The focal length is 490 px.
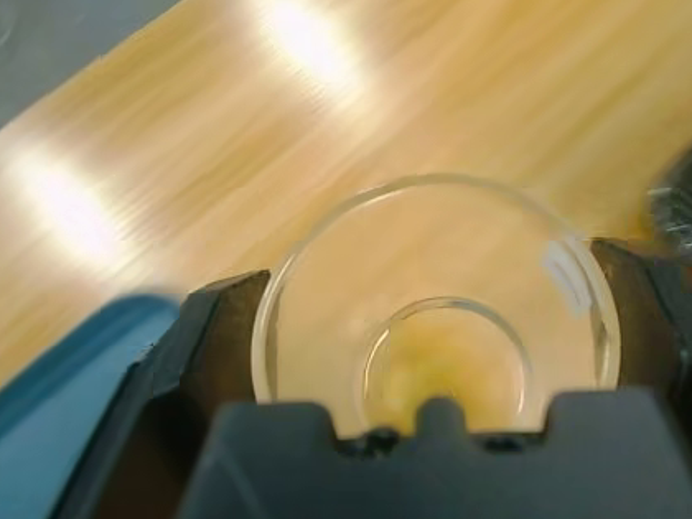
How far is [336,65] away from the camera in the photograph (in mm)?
322

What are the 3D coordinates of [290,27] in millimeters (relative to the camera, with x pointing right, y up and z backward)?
(-34, 151, -343)

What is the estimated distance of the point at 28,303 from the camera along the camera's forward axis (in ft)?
1.006

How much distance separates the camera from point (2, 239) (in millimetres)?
329

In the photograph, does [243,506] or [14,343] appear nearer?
[243,506]

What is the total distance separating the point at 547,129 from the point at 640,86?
0.060m

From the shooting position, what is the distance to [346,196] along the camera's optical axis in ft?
0.925

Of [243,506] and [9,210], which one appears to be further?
[9,210]

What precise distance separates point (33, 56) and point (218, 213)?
1.627 m

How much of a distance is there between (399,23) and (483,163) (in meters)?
0.117

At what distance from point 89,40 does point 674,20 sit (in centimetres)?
165.0

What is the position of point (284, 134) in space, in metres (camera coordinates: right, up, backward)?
(-0.036, 0.075, -0.311)

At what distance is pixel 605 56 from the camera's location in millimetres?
279

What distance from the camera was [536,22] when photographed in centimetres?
29.9

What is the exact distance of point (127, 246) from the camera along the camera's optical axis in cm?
30.6

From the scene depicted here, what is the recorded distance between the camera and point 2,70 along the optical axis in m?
1.610
